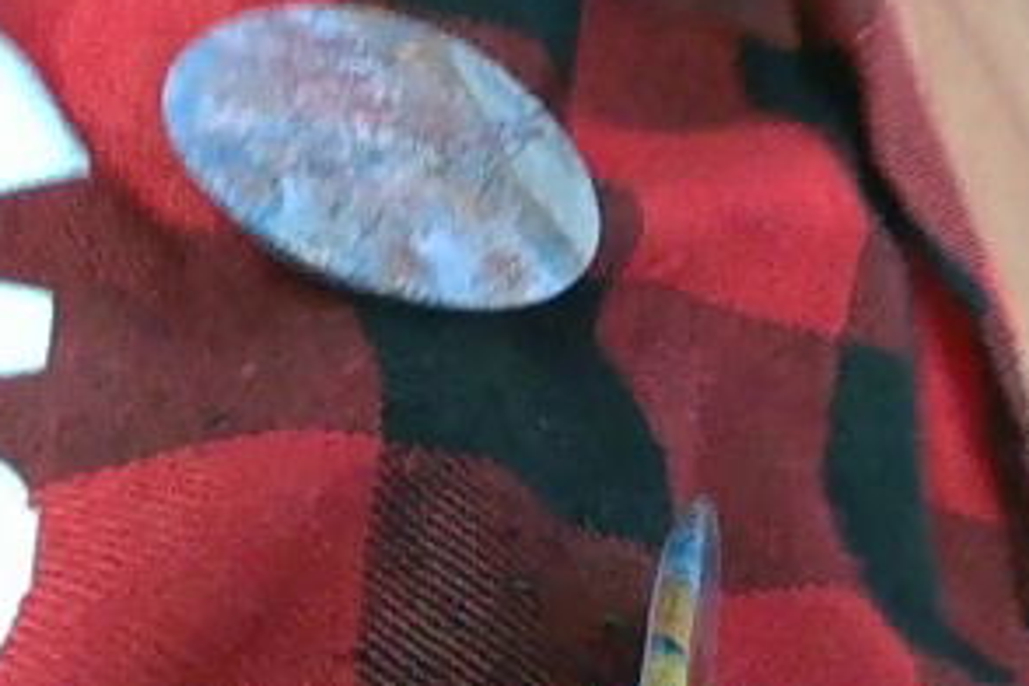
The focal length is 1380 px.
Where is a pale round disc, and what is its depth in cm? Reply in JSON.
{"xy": [358, 134], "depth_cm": 14.6}
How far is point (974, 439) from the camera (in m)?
0.202
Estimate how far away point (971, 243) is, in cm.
20.4
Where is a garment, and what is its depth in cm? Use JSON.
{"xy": [85, 621], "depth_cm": 10.2}
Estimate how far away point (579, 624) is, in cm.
11.9
